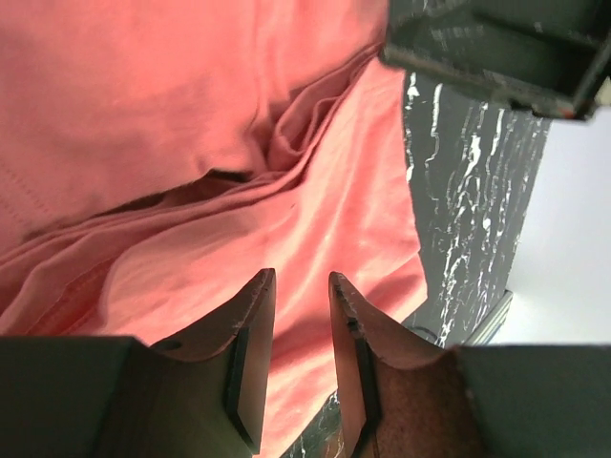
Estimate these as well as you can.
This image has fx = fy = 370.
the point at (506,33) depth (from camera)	0.157 metres.
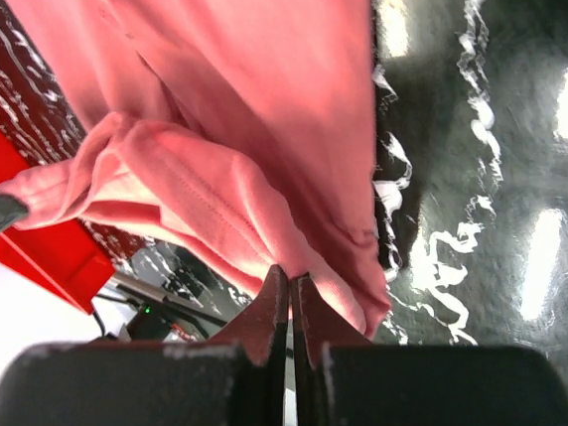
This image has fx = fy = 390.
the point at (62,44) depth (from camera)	0.241 metres.
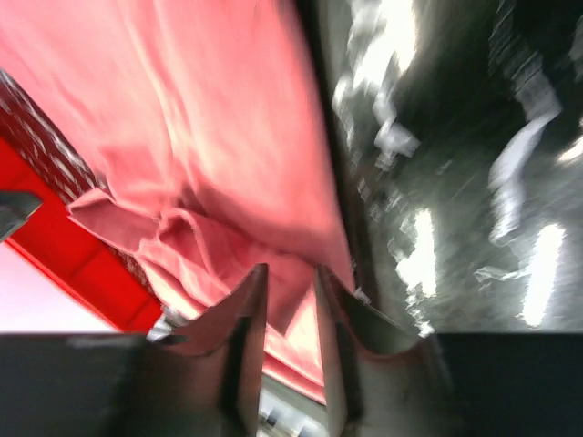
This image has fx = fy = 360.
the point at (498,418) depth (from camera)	0.029 metres.
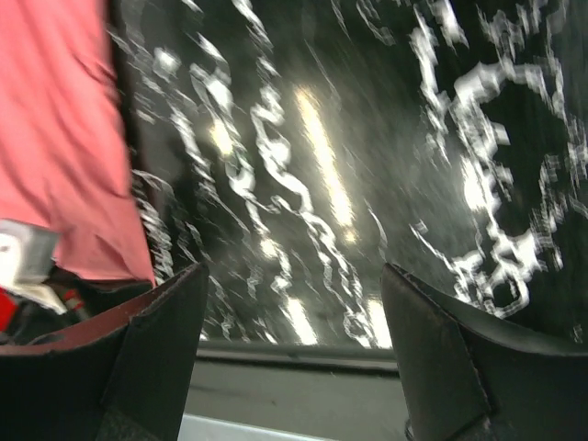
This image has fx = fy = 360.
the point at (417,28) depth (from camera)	0.201 metres.
